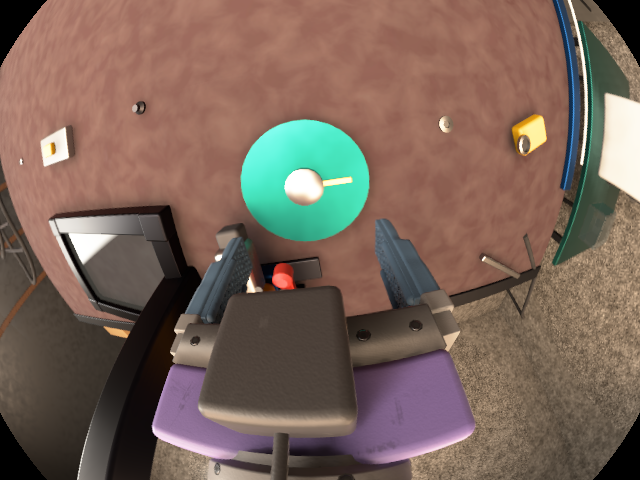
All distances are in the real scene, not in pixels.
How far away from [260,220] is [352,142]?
17.3 cm

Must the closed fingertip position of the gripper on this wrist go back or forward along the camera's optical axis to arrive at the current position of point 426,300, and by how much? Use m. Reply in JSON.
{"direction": "back", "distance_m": 0.077}

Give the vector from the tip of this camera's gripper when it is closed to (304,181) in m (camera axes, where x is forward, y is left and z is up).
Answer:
(0.118, 0.013, 0.079)

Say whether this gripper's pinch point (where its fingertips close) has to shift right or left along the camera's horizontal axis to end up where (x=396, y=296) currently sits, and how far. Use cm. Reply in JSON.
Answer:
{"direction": "right", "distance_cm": 4.9}

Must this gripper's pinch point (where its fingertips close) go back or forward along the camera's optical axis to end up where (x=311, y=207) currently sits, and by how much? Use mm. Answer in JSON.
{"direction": "forward", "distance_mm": 153}

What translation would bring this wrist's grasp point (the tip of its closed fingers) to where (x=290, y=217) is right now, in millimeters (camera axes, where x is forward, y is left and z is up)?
(160, 36, 36)

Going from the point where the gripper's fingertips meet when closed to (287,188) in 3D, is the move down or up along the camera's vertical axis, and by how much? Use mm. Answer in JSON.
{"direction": "up", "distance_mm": 71}

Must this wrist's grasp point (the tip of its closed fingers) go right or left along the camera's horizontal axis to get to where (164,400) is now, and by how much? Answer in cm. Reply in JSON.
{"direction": "left", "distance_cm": 4.3}

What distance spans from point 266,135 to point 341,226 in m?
0.170

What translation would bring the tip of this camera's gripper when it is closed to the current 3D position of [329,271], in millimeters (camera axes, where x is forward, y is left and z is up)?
(233, -24, -54)

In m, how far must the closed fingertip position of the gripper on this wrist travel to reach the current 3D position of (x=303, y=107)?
0.196

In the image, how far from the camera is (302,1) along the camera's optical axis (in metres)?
0.161

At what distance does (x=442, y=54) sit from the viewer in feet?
0.645

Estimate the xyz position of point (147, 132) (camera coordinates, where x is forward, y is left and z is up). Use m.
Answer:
(0.238, 0.270, 0.168)

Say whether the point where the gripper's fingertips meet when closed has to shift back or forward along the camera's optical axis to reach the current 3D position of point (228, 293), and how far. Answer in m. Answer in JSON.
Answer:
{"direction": "back", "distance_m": 0.041}

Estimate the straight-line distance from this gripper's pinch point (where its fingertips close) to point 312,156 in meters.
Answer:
0.160

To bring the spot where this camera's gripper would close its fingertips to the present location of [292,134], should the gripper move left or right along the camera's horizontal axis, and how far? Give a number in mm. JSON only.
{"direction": "left", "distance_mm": 28}

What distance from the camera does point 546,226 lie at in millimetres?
358

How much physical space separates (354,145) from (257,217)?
172 millimetres

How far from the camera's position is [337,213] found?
31.8 centimetres
